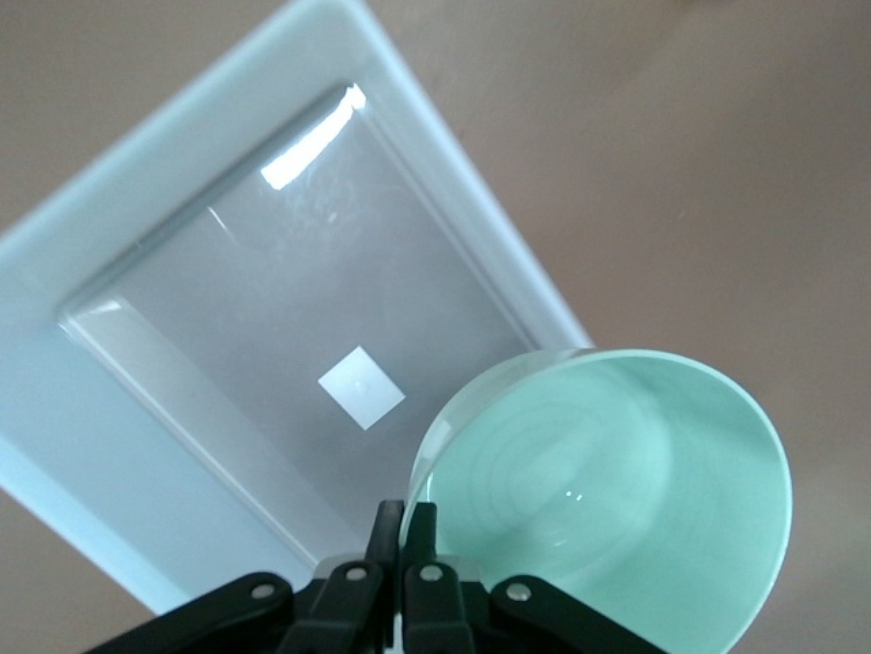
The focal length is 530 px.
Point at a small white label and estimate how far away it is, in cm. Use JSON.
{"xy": [359, 388], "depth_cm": 33.9}
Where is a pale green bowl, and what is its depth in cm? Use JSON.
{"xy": [611, 477], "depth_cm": 19.4}
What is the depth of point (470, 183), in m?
0.316
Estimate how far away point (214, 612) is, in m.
0.102
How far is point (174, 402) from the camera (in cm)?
32.7
